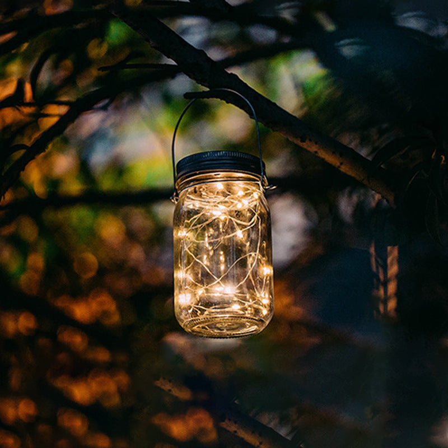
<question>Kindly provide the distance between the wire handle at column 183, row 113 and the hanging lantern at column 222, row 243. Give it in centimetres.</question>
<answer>12</answer>
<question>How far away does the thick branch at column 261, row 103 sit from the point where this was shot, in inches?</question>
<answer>26</answer>
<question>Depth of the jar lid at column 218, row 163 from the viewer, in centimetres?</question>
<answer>59</answer>
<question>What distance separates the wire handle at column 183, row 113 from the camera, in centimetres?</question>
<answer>65</answer>
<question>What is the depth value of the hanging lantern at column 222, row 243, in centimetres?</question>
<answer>63</answer>
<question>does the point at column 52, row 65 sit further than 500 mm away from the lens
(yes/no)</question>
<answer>Yes.</answer>
